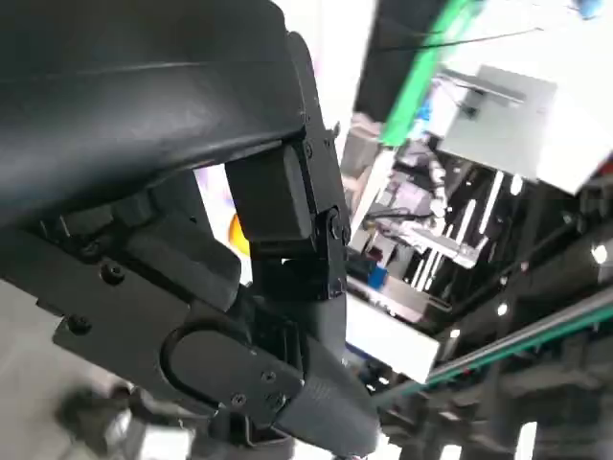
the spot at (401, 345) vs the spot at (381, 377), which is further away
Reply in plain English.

When the spot at (401, 345) and the spot at (381, 377) are compared by camera distance, the farther is the spot at (381, 377).

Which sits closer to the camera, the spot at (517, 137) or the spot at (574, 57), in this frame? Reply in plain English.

Depth-wise, of the spot at (517, 137) and the spot at (574, 57), the nearer is the spot at (517, 137).

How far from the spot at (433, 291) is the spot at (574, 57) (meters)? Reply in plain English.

In the real scene, the spot at (574, 57) and the spot at (433, 291) are separated by 4.07 meters, point to point.

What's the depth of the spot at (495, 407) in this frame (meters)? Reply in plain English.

The spot at (495, 407) appears at a camera distance of 3.27 meters.

